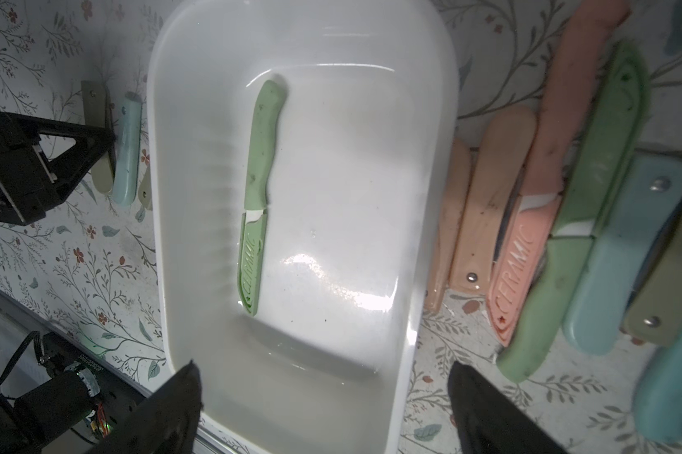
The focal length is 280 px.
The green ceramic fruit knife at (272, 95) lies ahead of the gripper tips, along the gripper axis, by 147 mm.
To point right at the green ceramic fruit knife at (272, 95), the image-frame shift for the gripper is up.
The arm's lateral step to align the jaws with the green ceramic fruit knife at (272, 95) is 42 mm left.
